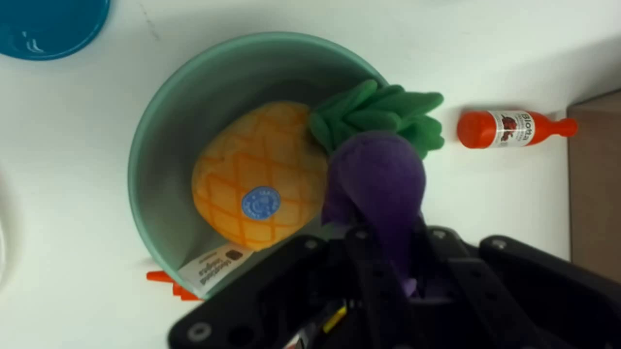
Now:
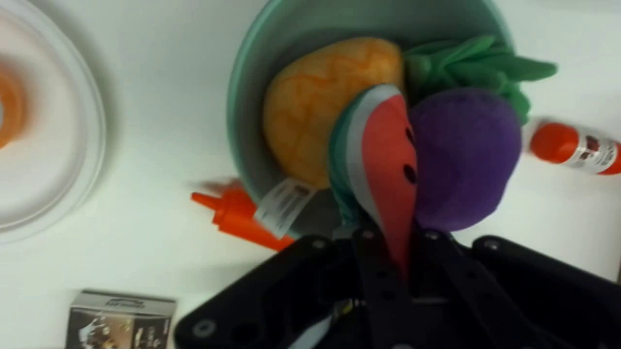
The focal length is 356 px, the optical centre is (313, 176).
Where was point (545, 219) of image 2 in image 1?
[487, 195]
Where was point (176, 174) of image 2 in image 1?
[122, 261]
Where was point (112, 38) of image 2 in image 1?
[14, 157]
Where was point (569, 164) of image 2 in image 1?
[495, 146]
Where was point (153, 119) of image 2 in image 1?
[82, 219]
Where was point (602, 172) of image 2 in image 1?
[528, 144]
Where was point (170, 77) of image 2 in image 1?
[85, 176]
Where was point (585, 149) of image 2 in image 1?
[504, 130]
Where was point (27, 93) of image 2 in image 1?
out of view
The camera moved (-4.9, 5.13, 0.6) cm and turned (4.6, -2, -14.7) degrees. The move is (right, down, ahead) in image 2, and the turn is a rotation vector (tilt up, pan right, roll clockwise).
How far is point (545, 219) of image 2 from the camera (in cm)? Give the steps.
Same point in image 1: (487, 195)
Lens distortion: small
Without the rotation = (487, 195) rotated by (-4.6, 2, 14.7) degrees = (490, 271)
Shift in x = 490 − 545 = -55 px
Pixels from centre = 490 − 313 = 177 px
Depth = (focal length × move right − pixels from centre × move ahead) ÷ shift = (356 × (-4.9) − 177 × 0.6) ÷ (-55) = (-1744.4 − 106.2) ÷ (-55) = -1850.6 ÷ (-55) = 33.6 cm
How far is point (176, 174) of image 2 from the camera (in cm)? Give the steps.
Same point in image 1: (122, 261)
Lens distortion: small
Without the rotation = (122, 261) rotated by (-4.6, 2, 14.7) degrees = (116, 239)
Shift in y = 239 − 174 = 65 px
Pixels from centre = 239 − 176 = 63 px
Depth = (focal length × move down − pixels from centre × move ahead) ÷ shift = (356 × 5.13 − 63 × 0.6) ÷ 65 = (1826.28 − 37.8) ÷ 65 = 1788.48 ÷ 65 = 27.5 cm
